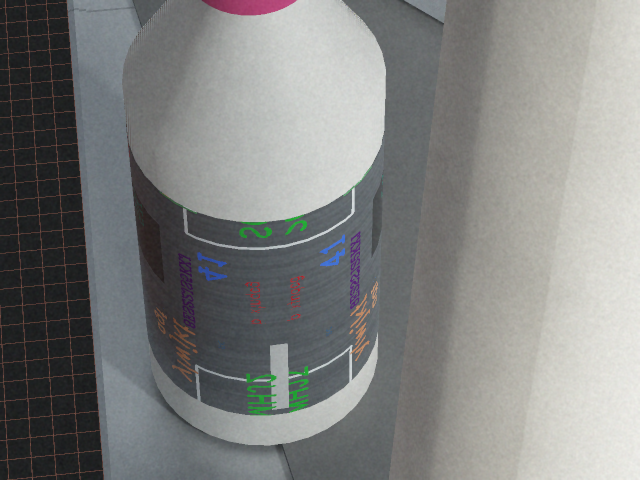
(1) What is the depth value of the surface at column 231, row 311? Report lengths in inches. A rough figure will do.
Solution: Roughly 24 inches
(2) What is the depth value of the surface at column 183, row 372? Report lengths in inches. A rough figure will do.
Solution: Roughly 25 inches
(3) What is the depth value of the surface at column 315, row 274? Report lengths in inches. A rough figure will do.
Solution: Roughly 24 inches
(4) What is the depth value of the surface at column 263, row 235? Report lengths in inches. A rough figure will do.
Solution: Roughly 23 inches
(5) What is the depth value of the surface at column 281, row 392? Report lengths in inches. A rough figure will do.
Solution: Roughly 25 inches
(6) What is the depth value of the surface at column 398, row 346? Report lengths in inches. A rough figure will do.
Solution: Roughly 27 inches
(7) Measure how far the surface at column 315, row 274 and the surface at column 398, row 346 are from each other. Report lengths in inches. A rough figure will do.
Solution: Roughly 3 inches
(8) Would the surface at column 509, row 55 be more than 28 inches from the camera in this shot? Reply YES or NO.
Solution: NO
